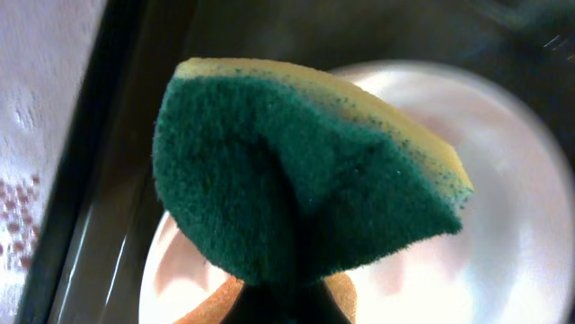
* **the green-and-yellow sponge at <305, 171> depth (cm):** 6.9
* **point <64, 290> depth (cm):** 11.4
* **point <245, 216> depth (cm):** 6.9
* **point <92, 132> depth (cm):** 10.6
* **point <543, 273> depth (cm):** 15.6
